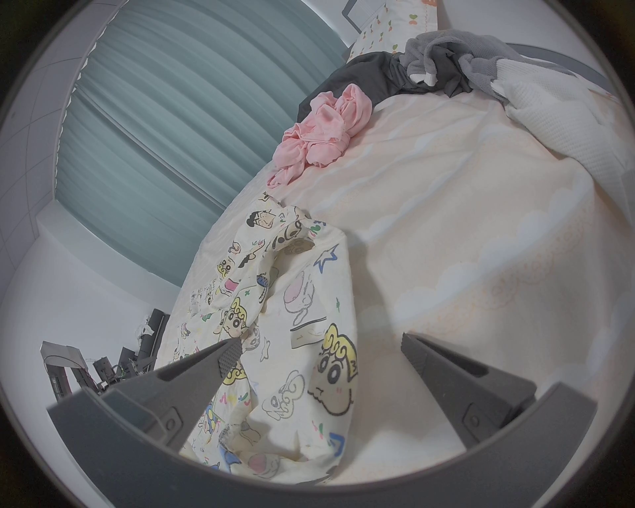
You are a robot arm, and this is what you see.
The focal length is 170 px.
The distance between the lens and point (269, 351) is 139mm.
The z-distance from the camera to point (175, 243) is 1593mm.
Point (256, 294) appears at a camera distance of 193mm.
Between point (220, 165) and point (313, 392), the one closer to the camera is point (313, 392).
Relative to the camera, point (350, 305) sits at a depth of 96mm.
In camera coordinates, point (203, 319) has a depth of 288mm.
